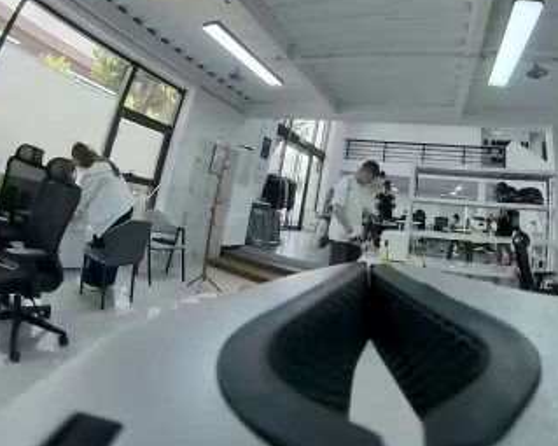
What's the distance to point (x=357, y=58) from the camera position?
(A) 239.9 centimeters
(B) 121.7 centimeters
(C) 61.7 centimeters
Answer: (A)
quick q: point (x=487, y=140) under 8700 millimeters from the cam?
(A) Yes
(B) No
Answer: (A)
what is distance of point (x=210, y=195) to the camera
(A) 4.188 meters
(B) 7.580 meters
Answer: (A)
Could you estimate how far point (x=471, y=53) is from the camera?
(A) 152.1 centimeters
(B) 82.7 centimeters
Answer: (A)
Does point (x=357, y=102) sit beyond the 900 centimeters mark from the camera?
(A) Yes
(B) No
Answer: (B)
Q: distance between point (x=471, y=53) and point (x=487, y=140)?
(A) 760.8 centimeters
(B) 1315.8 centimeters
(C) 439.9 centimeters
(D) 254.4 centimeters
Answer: (C)
